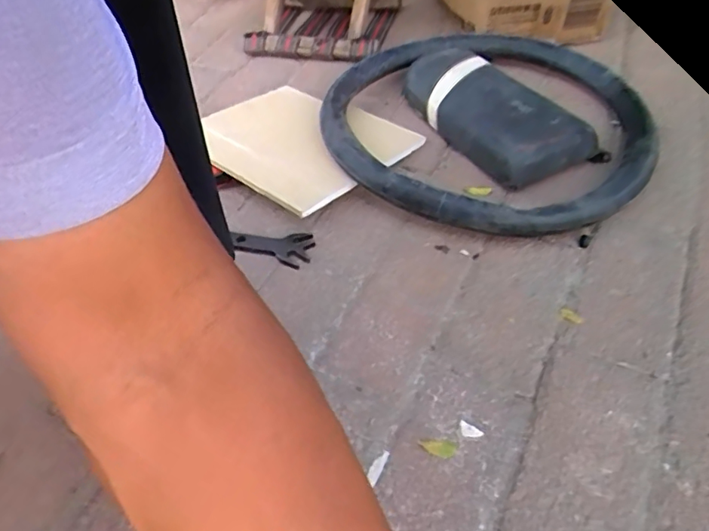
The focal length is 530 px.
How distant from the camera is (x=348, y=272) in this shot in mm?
594

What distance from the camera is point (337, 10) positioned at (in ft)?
3.38

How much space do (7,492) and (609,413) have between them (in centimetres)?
51.9

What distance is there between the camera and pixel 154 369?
192mm

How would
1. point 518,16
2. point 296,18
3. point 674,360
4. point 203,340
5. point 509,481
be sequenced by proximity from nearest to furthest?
point 203,340
point 509,481
point 674,360
point 518,16
point 296,18

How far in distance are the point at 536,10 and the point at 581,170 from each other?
1.163 feet

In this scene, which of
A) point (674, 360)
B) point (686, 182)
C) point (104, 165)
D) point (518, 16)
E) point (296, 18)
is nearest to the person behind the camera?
point (104, 165)

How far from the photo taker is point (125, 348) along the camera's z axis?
0.18 m

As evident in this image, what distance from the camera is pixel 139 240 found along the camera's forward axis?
0.17 m

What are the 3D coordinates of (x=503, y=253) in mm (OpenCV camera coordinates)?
(166, -14, 594)

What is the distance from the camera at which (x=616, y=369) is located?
1.583 feet

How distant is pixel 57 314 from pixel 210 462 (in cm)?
7.5

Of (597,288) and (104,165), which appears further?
(597,288)

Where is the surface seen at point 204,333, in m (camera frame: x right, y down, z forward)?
(-0.054, 0.025, 0.192)

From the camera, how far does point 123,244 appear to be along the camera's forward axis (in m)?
0.17

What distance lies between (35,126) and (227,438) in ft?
0.40

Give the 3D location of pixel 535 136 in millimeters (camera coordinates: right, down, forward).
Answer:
(229, -162, 672)

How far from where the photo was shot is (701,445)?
43.3 cm

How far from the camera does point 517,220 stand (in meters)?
0.57

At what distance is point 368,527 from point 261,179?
1.638 feet

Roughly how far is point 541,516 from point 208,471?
0.31 m
